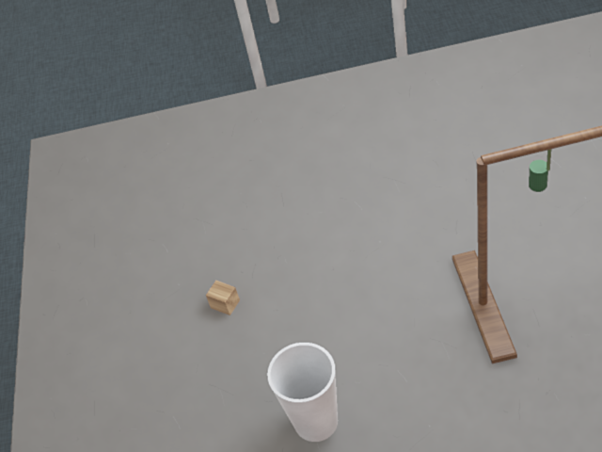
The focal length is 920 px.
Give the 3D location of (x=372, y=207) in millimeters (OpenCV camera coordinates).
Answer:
(97, -25, 1262)

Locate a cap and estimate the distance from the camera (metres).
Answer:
[538, 176], 0.965 metres

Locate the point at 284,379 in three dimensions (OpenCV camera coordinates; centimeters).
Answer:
(-1.8, 17.0, 102.5)

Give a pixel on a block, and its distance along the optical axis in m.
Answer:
[223,298], 1.164 m

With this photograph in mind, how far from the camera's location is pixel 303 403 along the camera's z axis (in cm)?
96.3

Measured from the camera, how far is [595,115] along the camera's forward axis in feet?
4.29

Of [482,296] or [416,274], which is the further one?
[416,274]

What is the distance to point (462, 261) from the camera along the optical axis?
1.17 m

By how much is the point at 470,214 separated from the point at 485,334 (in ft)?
0.65

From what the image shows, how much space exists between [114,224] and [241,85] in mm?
1355

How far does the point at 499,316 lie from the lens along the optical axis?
43.58 inches

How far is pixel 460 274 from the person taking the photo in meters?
1.16

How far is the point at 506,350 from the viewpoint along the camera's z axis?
1.08 meters

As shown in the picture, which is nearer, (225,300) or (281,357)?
(281,357)

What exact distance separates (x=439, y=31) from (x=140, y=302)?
166.1cm

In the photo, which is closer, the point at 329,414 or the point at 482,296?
the point at 329,414

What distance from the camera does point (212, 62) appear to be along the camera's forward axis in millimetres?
2693

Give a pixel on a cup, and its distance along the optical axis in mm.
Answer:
[304, 381], 1050 mm

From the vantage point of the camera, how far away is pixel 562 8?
260.2cm

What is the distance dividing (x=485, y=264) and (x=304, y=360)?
0.24 meters
